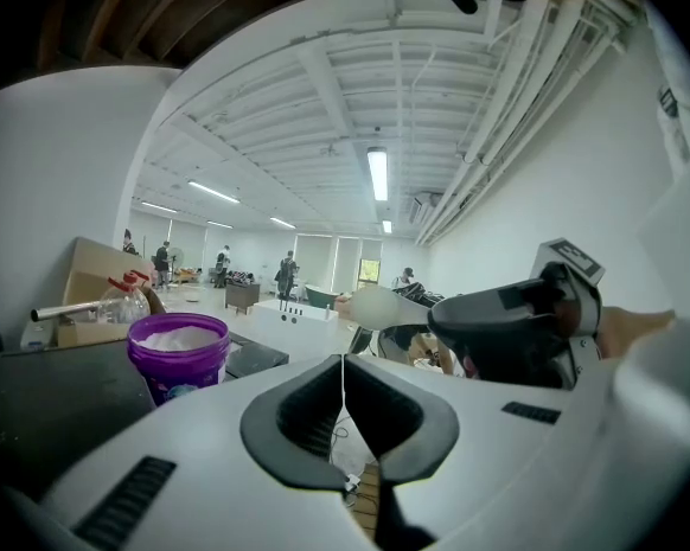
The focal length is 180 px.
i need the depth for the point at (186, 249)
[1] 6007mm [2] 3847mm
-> [2]
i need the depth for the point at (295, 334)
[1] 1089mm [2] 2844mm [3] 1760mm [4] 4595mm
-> [2]
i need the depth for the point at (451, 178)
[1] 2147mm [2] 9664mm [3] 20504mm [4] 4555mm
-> [1]
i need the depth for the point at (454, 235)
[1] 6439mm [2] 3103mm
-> [2]
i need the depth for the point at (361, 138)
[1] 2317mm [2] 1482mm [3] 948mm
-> [2]
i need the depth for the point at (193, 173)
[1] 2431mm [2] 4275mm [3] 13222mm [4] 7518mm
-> [1]
